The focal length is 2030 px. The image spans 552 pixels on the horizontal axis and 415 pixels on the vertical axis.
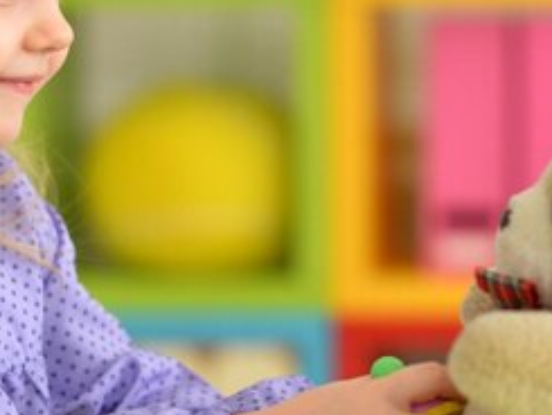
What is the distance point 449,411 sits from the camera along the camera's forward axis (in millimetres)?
852

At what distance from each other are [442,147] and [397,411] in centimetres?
174

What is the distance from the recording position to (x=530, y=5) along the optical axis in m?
2.58

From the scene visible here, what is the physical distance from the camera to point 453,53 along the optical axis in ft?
8.40

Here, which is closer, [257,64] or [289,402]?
[289,402]

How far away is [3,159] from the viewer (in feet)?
4.00

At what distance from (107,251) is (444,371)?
6.02ft

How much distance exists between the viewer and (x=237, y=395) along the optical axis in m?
1.04

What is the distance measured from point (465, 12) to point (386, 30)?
21cm

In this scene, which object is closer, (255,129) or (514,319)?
(514,319)

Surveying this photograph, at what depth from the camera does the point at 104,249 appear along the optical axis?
2.65 meters

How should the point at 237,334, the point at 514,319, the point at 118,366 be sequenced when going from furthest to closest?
the point at 237,334
the point at 118,366
the point at 514,319

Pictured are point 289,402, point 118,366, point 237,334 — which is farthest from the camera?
point 237,334

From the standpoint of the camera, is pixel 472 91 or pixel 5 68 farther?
pixel 472 91

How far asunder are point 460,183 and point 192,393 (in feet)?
4.79

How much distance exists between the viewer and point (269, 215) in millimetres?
2593

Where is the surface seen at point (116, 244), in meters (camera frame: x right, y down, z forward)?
(-0.21, 0.05, 2.61)

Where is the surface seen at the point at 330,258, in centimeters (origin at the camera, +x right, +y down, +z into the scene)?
(7, 6, 253)

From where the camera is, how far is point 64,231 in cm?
122

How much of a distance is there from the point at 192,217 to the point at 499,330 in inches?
71.5

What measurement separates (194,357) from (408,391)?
1.69m

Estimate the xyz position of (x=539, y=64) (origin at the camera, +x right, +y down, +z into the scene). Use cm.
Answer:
(33, -18, 254)

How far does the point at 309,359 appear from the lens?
2.51 metres
